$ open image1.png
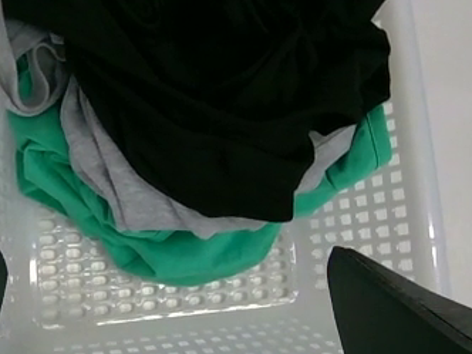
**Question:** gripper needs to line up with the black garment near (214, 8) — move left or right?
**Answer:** Right.

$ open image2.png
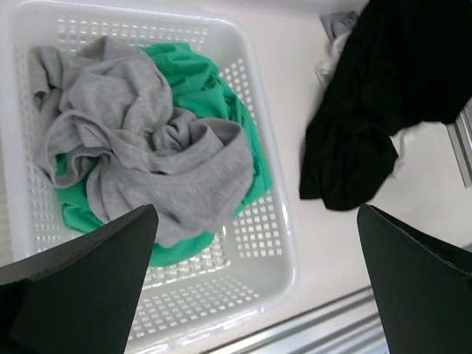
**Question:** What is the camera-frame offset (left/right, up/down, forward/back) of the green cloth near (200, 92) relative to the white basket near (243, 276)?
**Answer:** Left 45 mm, then up 217 mm, then back 48 mm.

